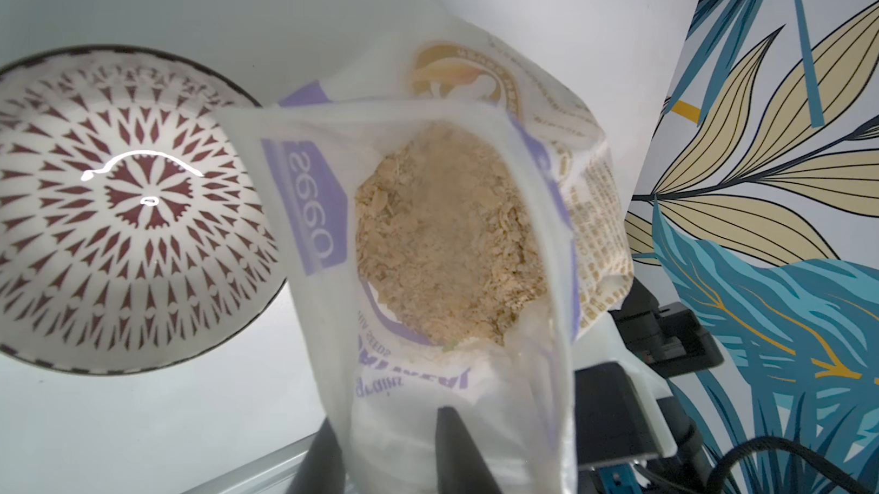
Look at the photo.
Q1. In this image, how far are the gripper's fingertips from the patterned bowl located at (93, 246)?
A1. around 146 millimetres

